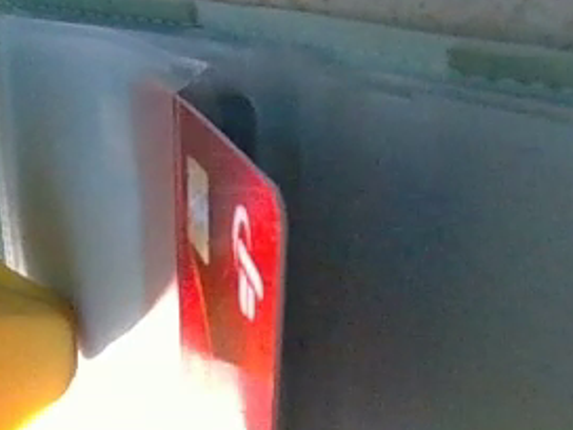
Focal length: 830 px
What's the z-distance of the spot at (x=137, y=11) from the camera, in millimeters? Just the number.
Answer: 126
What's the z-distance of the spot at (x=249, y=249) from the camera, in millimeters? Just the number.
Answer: 84
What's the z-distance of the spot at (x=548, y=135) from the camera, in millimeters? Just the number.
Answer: 87
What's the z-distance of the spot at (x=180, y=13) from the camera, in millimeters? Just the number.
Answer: 120
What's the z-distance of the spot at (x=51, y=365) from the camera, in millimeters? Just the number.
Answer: 135
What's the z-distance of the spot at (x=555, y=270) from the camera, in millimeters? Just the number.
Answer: 90
